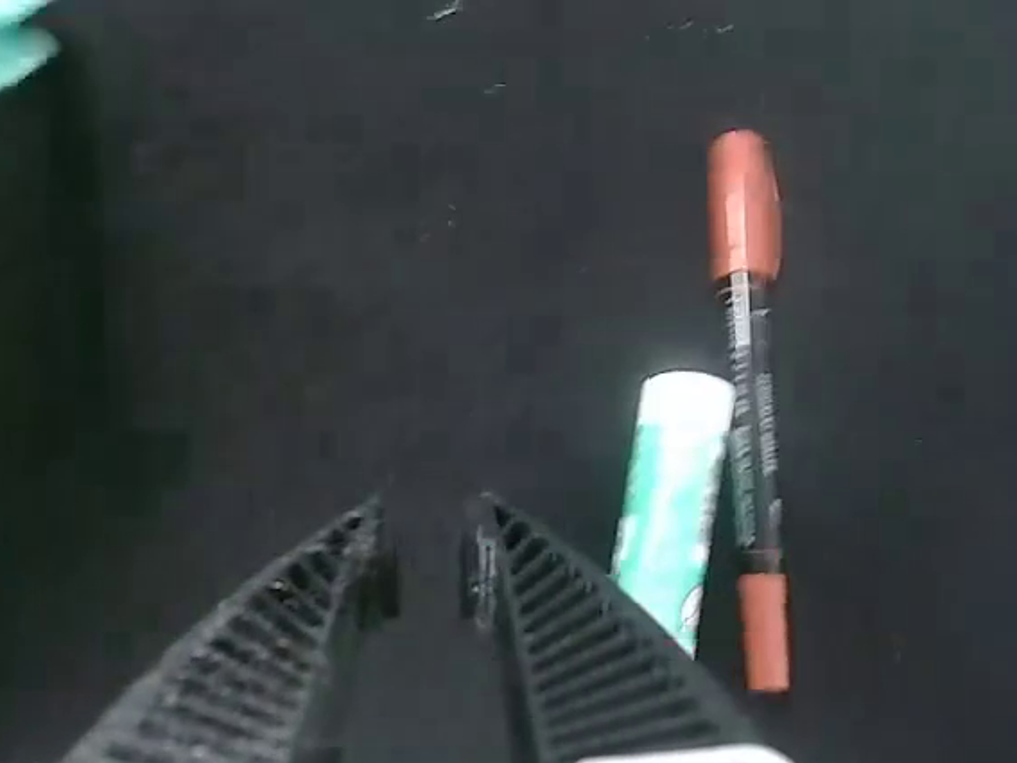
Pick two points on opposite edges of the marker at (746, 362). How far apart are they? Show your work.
Real size ≈ 14.6 cm
Endpoints: (742, 131), (754, 689)
Size in pixels = √((754 − 742)² + (689 − 131)²) = 558 px
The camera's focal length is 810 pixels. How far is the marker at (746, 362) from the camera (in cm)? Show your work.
Distance = focal length × real size / size in pixels = 810 × 14.6 / 558 = 21.2 cm
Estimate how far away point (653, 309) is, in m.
0.217
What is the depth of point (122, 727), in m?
0.086
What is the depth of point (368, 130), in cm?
22.4
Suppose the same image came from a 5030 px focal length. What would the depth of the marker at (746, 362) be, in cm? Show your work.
Distance = focal length × real size / size in pixels = 5030 × 14.6 / 558 = 131.6 cm
